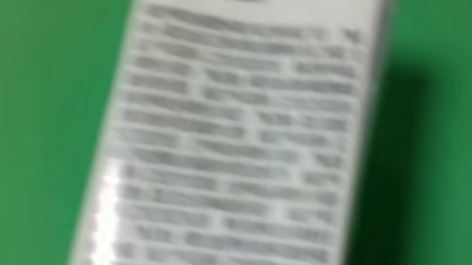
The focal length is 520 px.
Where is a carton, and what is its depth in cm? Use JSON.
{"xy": [235, 195], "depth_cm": 8.0}
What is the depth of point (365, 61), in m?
0.085
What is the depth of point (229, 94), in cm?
8.4
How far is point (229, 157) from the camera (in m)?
0.081
